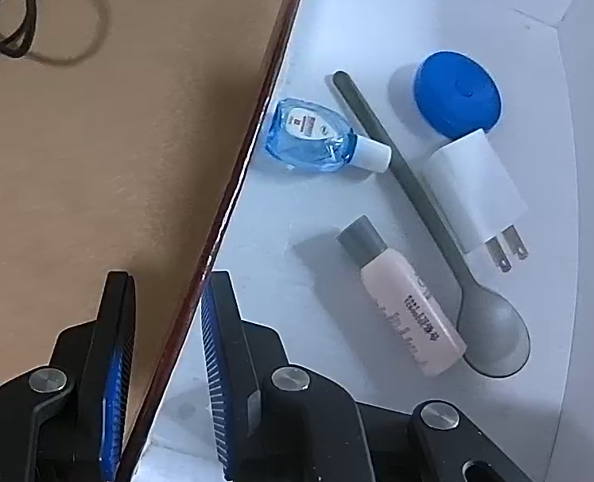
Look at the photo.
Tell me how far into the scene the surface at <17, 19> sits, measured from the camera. That's 21.7 cm.
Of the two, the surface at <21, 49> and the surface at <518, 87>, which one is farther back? The surface at <518, 87>, I'd say.
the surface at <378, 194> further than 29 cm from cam Nope
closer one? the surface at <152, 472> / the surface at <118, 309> Looks like the surface at <118, 309>.
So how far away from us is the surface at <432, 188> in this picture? Approximately 22.1 cm.
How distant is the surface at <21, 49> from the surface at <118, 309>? Somewhere around 18.9 cm.
